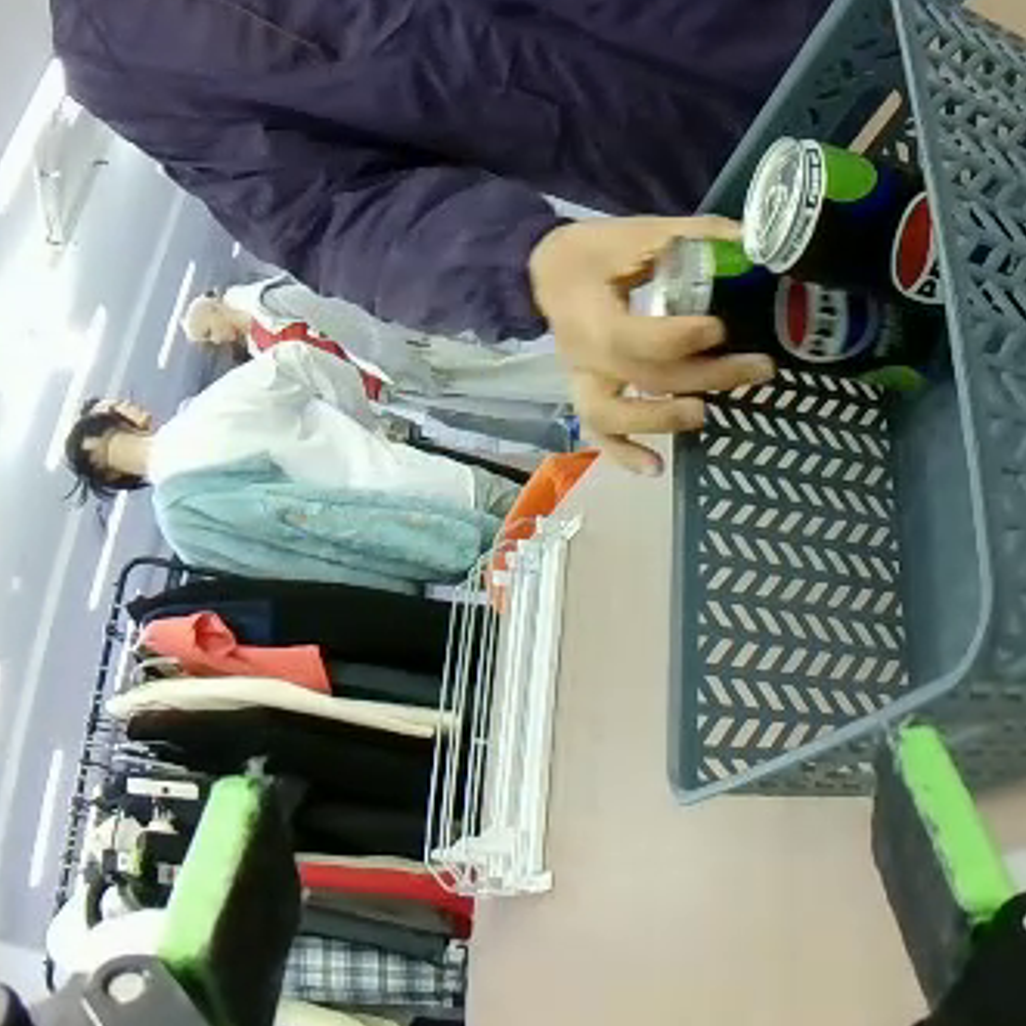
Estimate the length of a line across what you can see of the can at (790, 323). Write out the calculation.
Real size ≈ 4.0 cm
Opposite edges: (778, 360), (805, 281)
Size in pixels = √((805 − 778)² + (360 − 281)²) = 83 px
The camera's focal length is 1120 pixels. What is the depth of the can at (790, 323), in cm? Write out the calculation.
Depth = focal length × real size / size in pixels = 1120 × 4.0 / 83 = 54.0 cm
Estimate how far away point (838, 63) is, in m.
0.50
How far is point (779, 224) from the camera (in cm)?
51.4
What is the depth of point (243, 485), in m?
1.75
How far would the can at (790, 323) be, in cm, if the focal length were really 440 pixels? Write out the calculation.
Depth = focal length × real size / size in pixels = 440 × 4.0 / 83 = 21.2 cm
